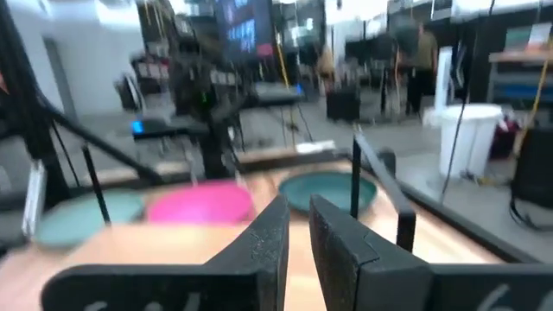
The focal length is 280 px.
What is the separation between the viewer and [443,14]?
10.870 feet

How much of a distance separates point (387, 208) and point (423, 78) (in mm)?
3923

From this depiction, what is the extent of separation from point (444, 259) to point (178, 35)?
0.59m

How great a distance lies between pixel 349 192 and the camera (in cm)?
60.4

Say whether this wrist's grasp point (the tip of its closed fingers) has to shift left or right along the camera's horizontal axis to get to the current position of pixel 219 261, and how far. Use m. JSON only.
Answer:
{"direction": "left", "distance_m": 0.023}

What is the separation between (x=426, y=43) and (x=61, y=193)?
12.897 feet

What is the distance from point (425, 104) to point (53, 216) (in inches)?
169.25

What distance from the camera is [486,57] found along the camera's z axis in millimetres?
3342

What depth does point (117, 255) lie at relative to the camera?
1.229ft

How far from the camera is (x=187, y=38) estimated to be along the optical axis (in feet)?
1.80

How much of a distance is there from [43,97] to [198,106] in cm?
30.7

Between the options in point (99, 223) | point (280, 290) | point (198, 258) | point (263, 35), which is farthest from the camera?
point (263, 35)

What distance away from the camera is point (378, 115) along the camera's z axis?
413.1 cm

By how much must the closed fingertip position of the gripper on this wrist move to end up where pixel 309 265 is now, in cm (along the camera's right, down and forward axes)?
(2.9, 10.7, 21.7)

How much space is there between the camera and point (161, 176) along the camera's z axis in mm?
677

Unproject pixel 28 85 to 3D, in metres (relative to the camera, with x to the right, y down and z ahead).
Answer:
(-0.486, -0.142, 0.547)

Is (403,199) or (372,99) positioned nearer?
(403,199)

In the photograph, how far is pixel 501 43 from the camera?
3.24 metres

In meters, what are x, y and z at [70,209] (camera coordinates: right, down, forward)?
(-0.427, 0.109, 0.580)

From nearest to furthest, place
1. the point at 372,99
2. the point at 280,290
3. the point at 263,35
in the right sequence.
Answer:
the point at 280,290 < the point at 263,35 < the point at 372,99

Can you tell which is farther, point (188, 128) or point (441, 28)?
point (441, 28)

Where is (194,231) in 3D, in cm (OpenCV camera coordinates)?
(-11.9, 11.0, 41.4)

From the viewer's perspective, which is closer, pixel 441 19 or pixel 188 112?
pixel 188 112

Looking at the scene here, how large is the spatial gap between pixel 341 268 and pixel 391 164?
27.35 inches

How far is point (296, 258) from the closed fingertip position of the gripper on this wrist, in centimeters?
25.1

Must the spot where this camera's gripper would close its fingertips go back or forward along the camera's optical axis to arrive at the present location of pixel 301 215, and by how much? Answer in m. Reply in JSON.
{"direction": "forward", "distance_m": 0.414}

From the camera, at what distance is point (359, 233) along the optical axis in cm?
7.4
